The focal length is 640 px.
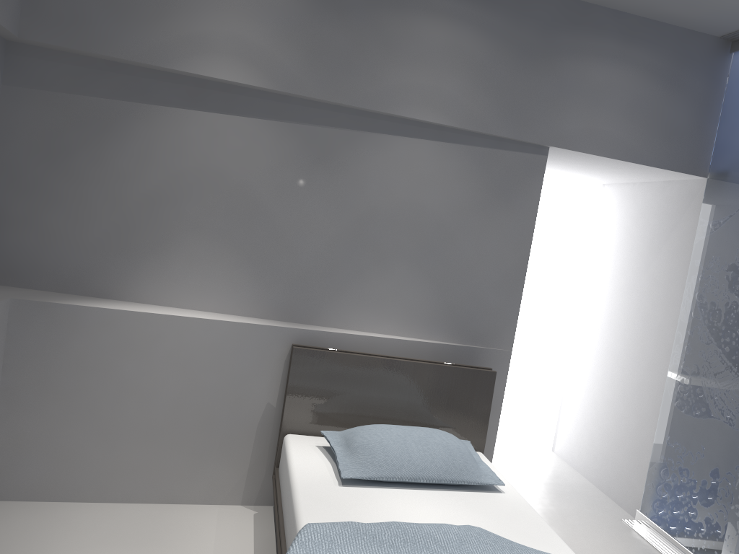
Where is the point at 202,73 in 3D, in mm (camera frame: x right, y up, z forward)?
(-765, 933, 2929)

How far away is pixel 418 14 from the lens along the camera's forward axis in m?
3.11

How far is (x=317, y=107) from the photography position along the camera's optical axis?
313 cm

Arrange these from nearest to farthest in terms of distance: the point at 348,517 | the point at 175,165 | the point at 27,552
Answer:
the point at 348,517
the point at 27,552
the point at 175,165

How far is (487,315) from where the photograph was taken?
3406 mm

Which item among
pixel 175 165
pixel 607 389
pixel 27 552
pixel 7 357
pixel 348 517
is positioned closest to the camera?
pixel 348 517

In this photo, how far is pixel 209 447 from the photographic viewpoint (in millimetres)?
3039

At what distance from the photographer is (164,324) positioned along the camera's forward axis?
2.91 metres

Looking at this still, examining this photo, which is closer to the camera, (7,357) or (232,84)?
(7,357)

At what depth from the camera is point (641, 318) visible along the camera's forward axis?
396cm

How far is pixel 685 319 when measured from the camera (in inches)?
139

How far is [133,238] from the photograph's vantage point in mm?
3039

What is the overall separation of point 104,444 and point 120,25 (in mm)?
1878

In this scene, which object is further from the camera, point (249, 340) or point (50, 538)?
point (249, 340)

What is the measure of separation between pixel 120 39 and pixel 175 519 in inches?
85.1

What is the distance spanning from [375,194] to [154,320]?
1223 millimetres

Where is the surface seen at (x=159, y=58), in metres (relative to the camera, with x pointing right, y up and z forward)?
(-0.94, 0.99, 2.88)

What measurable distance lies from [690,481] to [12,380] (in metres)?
3.31

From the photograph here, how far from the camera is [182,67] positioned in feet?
9.54

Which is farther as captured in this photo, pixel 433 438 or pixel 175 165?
pixel 175 165

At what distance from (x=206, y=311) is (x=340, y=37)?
1.47 metres

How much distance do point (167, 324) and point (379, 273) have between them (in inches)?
42.0

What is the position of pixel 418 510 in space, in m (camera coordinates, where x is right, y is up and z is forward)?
(0.19, -0.88, 2.40)
